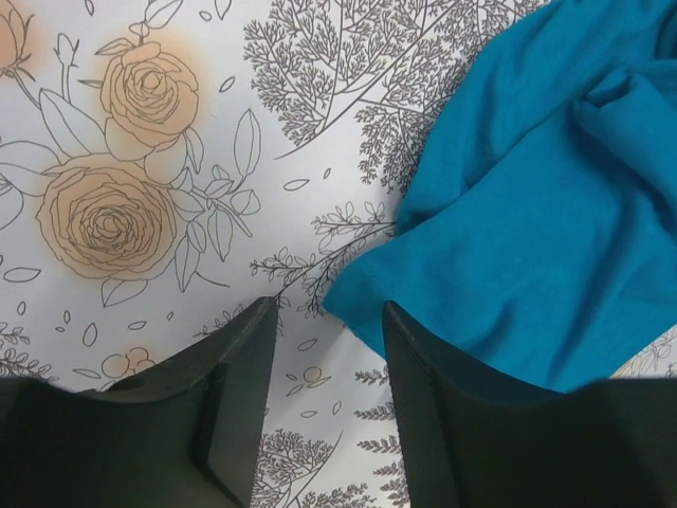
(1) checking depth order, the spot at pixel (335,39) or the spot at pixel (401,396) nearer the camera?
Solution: The spot at pixel (401,396) is nearer the lens.
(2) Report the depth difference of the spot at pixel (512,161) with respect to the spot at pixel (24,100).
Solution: 4.3cm behind.
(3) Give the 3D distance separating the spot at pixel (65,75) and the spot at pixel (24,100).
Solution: About 1.3cm apart.
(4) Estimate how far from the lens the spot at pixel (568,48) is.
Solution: The spot at pixel (568,48) sits about 14.6cm away.
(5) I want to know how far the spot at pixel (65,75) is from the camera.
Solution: 11.3cm from the camera.
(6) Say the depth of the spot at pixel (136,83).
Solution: The spot at pixel (136,83) sits about 11.8cm away.
